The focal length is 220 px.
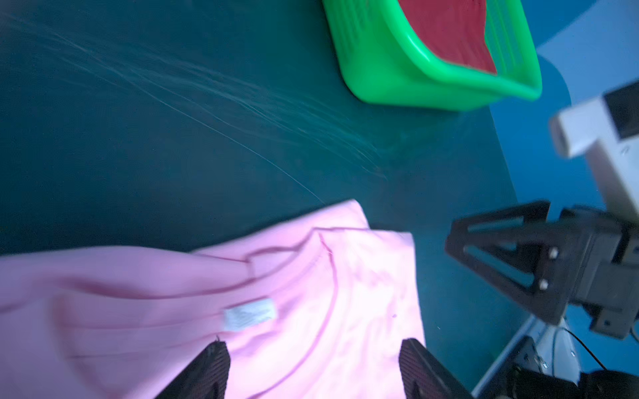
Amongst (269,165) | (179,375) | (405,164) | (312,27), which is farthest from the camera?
(405,164)

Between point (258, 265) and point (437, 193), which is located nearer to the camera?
point (258, 265)

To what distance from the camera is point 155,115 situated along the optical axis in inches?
6.20

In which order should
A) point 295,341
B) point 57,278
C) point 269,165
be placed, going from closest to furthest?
point 57,278, point 295,341, point 269,165

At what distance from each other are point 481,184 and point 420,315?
0.866ft

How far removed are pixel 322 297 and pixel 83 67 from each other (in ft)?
0.729

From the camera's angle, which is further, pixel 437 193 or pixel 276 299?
pixel 437 193

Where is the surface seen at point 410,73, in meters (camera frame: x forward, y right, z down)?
(0.207, 0.088, -0.119)

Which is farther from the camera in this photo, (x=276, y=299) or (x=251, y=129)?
(x=251, y=129)

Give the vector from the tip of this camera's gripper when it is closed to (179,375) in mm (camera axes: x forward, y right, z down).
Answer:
(-23, -44, -1)

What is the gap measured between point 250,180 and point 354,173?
0.113m

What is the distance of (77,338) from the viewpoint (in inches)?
4.65

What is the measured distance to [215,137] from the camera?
0.176 meters

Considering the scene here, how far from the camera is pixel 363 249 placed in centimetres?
21.5

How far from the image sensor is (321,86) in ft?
0.784

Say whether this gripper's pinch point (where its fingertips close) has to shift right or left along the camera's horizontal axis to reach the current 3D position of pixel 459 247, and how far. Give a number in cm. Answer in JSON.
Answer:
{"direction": "right", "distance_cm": 11.6}

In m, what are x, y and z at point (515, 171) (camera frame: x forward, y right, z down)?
(0.467, 0.416, -0.077)

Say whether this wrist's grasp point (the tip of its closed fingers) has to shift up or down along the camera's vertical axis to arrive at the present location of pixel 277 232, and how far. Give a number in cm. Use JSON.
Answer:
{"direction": "up", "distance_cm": 3.3}

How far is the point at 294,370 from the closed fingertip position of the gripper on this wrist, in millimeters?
99

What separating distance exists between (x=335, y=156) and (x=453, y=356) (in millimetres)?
271

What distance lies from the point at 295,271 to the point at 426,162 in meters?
0.244

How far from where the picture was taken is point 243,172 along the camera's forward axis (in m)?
0.182

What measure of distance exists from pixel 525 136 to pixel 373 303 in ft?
1.611

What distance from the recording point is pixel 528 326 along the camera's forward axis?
38.3 cm

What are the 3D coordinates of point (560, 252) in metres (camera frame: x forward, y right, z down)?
(0.140, 0.154, 0.024)

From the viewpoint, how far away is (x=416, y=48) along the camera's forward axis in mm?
170

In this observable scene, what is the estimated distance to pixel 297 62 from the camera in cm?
22.8
